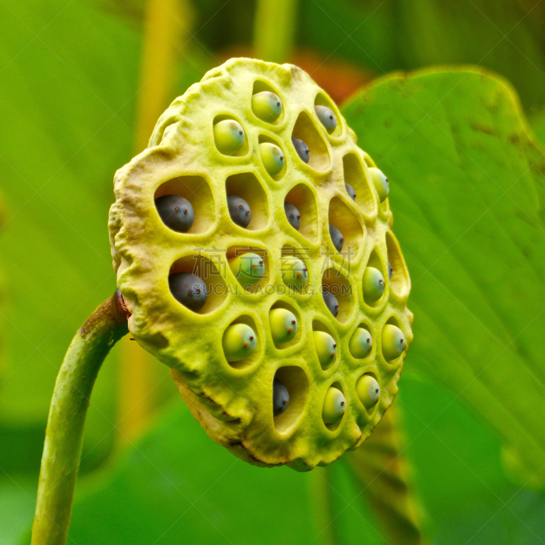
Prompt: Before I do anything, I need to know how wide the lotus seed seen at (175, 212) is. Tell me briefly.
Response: 1.2 cm wide.

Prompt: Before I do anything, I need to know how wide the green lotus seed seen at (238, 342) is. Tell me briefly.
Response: 1.0 cm wide.

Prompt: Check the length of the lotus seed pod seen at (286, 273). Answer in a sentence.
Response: My estimate is 11.4 cm.

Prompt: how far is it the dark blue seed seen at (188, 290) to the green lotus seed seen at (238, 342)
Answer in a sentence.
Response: I get 1.9 cm.

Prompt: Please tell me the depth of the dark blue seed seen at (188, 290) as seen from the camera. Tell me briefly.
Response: Depth: 23.3 cm.

